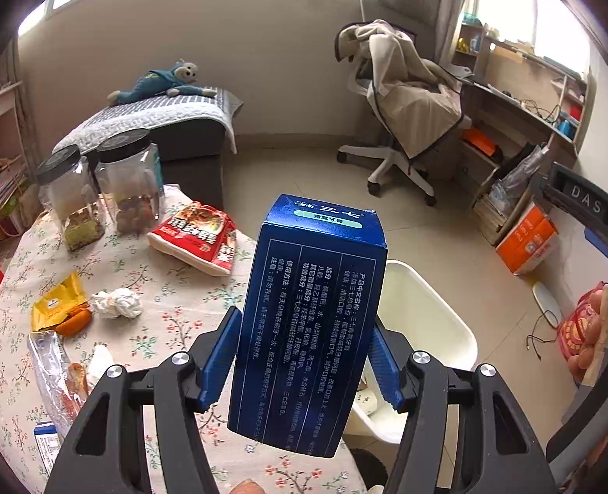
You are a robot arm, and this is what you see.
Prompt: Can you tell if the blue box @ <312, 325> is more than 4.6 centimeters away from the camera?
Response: yes

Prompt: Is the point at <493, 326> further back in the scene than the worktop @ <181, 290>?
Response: yes

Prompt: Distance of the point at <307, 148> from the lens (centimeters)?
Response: 131.8 centimeters

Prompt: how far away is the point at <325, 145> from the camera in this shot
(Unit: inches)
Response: 53.4 inches

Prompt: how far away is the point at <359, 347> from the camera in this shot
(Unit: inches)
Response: 3.6 inches

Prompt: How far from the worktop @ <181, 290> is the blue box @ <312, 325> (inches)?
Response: 9.9 inches

